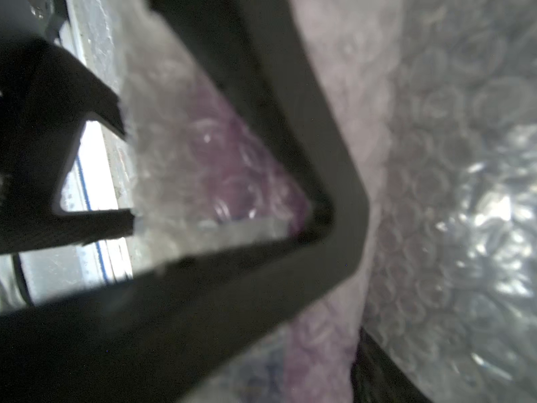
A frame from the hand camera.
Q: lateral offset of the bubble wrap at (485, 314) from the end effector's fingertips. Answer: Right by 66 millimeters.
